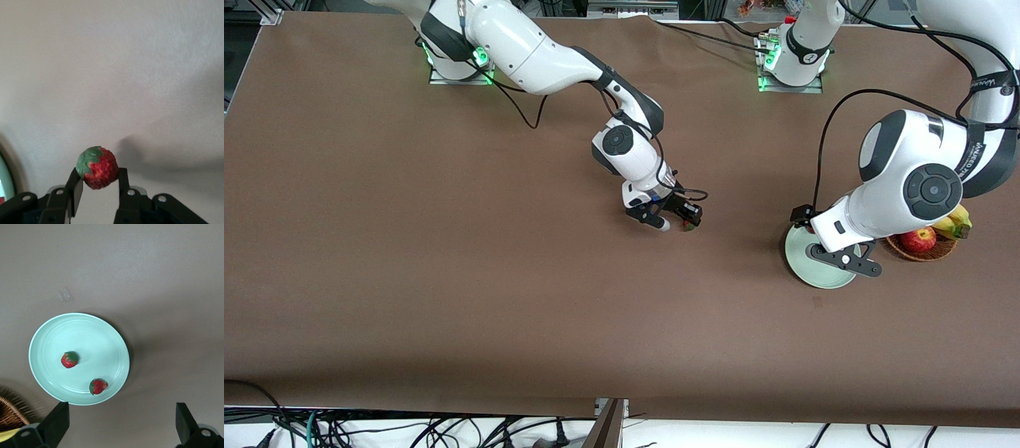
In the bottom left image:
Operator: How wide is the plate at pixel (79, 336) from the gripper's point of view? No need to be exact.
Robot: About 8in.
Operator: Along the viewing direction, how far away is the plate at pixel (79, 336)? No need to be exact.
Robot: About 14in.
